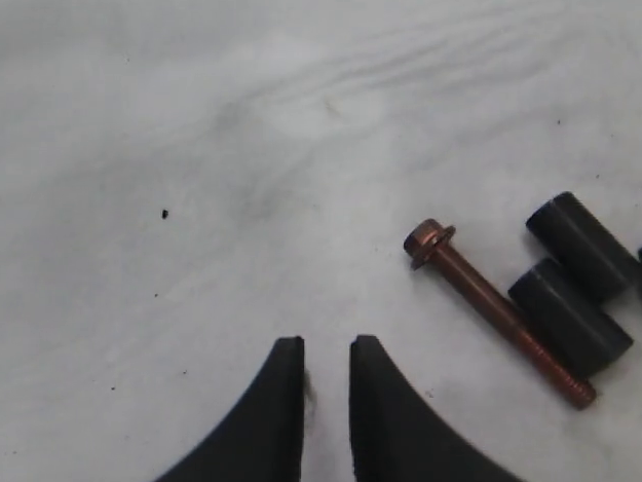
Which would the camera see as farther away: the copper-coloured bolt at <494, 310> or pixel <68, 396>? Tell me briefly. Probably pixel <68, 396>.
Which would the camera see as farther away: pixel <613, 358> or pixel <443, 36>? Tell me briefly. Probably pixel <443, 36>.
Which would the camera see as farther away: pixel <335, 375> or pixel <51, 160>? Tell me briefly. Probably pixel <51, 160>.
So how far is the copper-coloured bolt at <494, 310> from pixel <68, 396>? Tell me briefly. roughly 16.6 cm
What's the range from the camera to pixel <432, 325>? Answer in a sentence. It's roughly 17.7 cm from the lens.
